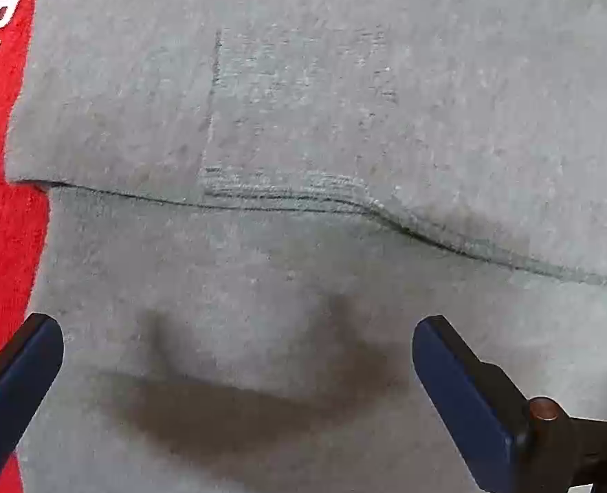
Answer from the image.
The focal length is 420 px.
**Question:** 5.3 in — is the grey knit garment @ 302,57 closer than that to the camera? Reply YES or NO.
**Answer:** NO.

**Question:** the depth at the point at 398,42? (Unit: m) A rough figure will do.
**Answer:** 0.18 m.

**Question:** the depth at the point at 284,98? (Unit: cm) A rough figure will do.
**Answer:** 17 cm.

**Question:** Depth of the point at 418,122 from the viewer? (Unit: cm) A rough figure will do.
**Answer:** 17 cm.

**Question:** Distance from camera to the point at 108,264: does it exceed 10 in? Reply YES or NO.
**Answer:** NO.

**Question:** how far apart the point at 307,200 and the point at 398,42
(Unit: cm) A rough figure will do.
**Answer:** 9 cm.

